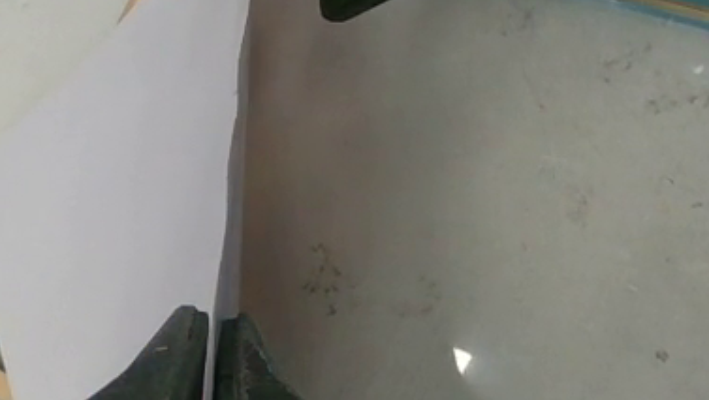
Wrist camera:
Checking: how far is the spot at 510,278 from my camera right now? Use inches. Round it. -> 16
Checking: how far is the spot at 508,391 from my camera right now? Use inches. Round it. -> 15
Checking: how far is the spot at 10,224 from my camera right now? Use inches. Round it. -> 18
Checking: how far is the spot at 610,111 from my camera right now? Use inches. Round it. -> 16
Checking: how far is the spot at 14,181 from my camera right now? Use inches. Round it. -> 18
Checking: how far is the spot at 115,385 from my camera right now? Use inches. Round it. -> 4
